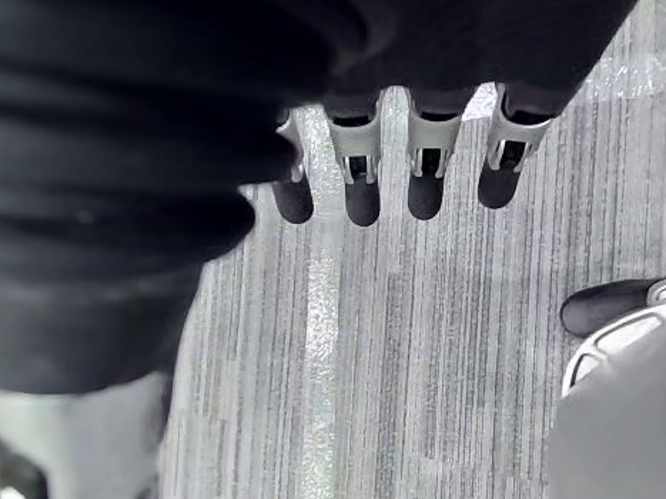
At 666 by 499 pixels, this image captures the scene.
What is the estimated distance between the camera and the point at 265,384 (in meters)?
0.643

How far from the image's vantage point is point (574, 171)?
51.5cm

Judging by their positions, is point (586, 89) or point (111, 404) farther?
point (586, 89)

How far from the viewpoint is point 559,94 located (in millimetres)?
95

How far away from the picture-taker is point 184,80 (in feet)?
0.179

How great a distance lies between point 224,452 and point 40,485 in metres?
0.669

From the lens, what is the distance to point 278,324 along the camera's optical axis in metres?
0.644

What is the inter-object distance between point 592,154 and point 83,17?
1.898 feet

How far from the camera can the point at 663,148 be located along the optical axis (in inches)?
19.01

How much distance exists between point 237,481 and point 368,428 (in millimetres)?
234

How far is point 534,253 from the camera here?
52.2cm

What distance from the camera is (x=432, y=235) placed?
571 mm

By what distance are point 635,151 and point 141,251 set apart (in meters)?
0.586

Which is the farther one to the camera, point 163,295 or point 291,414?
point 291,414

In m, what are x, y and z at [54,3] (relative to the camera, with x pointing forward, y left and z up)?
(0.046, 0.028, 0.024)

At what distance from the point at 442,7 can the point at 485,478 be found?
583mm

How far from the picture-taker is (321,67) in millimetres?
64

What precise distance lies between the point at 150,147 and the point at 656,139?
595 millimetres

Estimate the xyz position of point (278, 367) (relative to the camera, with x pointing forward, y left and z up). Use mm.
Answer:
(637, 81, -177)

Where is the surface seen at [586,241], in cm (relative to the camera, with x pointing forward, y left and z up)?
(50.2, -30.4, 0.9)

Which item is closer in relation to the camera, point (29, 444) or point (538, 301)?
point (29, 444)
